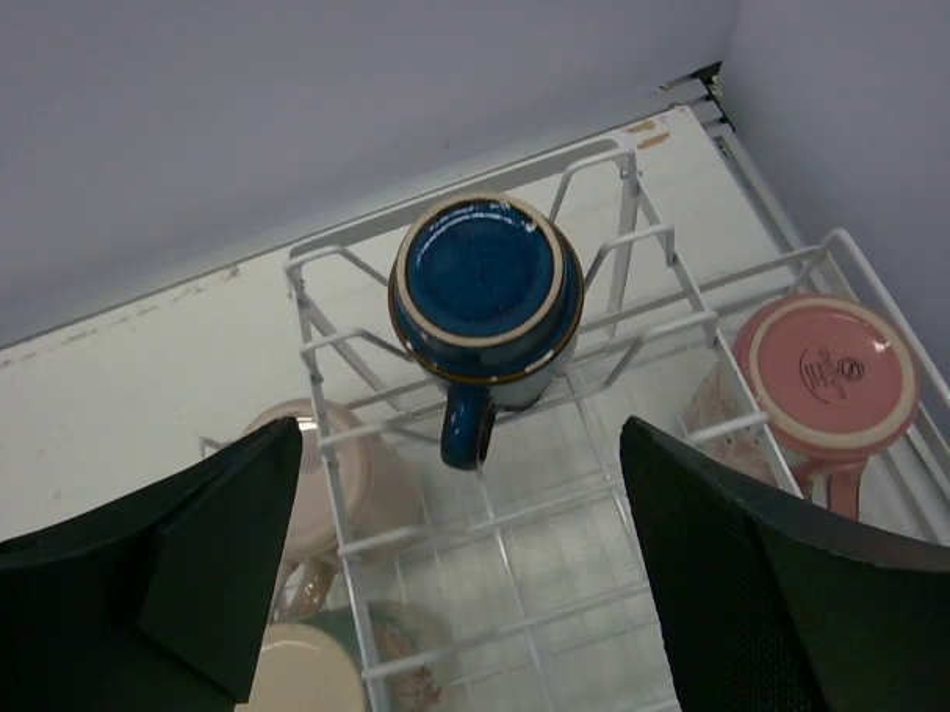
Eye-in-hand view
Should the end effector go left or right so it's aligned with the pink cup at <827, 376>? right
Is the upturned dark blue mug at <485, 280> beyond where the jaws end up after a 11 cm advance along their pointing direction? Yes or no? No
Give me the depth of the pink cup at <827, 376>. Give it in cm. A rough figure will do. 30
